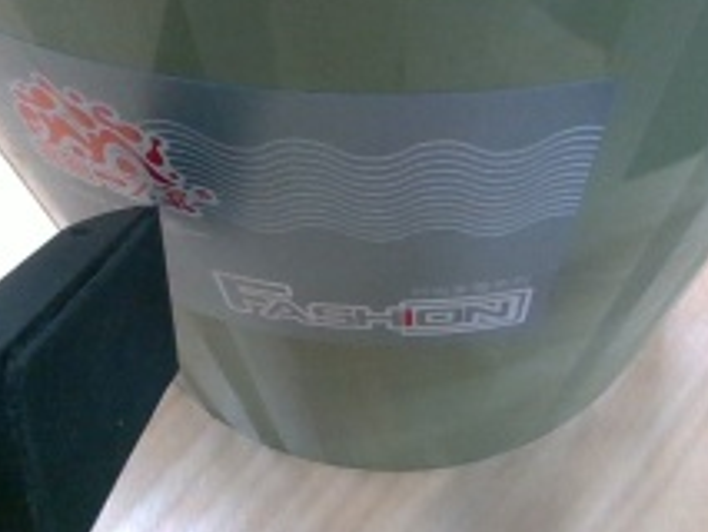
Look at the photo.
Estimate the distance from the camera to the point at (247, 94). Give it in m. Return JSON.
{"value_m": 0.072}
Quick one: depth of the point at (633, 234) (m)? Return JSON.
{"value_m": 0.107}
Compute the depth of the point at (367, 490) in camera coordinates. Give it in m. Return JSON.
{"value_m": 0.176}
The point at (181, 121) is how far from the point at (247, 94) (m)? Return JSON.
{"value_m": 0.010}
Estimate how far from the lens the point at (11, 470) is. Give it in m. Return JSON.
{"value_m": 0.070}
